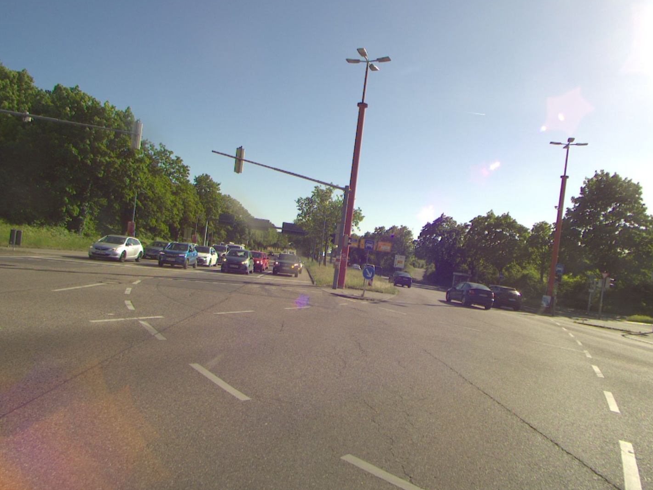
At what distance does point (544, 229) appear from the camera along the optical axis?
51.6 meters

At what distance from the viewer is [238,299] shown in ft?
47.1

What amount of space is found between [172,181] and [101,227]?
16252 mm

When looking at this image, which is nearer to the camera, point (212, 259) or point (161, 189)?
point (212, 259)

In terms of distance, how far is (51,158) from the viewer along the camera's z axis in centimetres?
3991

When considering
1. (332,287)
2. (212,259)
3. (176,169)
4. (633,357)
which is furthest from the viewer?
(176,169)

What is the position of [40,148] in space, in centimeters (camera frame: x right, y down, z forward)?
(-2334, -750, 3874)

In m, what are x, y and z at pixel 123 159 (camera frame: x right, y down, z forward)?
(-18.19, -7.35, 42.25)

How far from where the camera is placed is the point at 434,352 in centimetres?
877

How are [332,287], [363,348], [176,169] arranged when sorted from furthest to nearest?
[176,169]
[332,287]
[363,348]

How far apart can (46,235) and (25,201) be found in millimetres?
2896

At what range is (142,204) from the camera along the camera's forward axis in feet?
168

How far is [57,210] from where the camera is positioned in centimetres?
3888

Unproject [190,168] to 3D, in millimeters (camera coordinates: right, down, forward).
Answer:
(-19711, -10593, 67750)

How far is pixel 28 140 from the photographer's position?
3708 cm

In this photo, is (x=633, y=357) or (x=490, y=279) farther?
(x=490, y=279)

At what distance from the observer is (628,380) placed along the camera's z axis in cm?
854

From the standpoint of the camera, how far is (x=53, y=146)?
3778 cm

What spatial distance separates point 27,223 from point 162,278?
1030 inches

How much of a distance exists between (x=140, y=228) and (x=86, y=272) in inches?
1671

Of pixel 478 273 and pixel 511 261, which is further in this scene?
pixel 478 273

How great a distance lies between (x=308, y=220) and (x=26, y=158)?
113ft

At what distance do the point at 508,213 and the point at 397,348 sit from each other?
2388 inches
